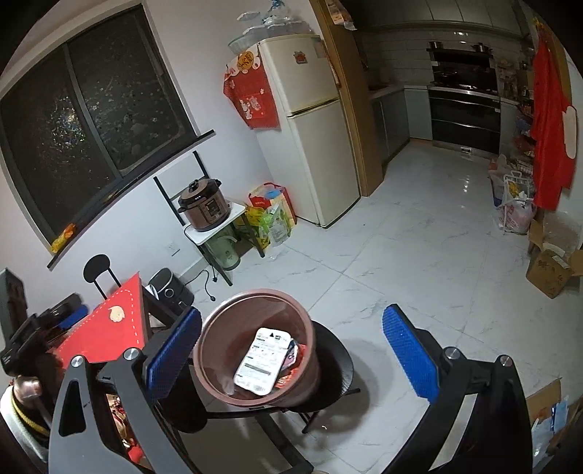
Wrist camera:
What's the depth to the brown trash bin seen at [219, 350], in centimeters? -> About 46.5 centimeters from the camera.
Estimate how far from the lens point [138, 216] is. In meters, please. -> Approximately 1.290 meters.
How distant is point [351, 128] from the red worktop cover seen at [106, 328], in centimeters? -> That's roughly 180.0 centimeters.
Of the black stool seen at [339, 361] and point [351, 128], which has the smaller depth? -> The black stool seen at [339, 361] is nearer the lens.
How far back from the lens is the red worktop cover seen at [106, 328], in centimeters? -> Its depth is about 50.4 centimeters.
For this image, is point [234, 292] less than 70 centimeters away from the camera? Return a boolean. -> False
